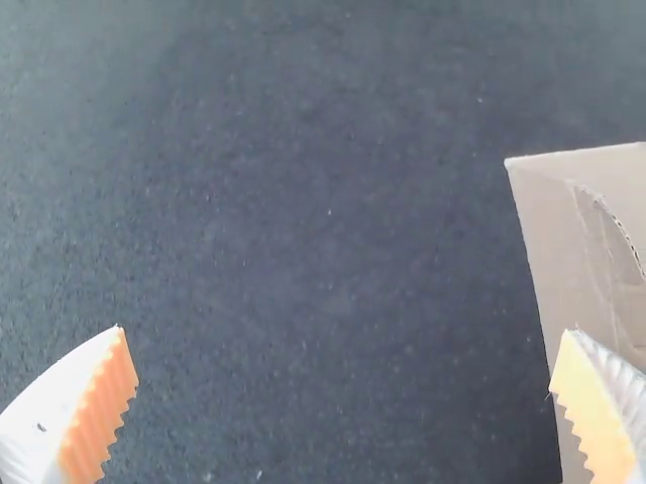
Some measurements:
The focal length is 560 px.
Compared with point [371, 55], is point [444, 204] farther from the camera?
No

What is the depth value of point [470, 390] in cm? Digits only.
27.4

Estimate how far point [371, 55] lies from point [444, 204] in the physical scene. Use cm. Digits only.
13.3

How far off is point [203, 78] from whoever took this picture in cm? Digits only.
36.5

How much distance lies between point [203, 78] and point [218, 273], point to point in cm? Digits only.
15.4

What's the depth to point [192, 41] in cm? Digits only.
38.4

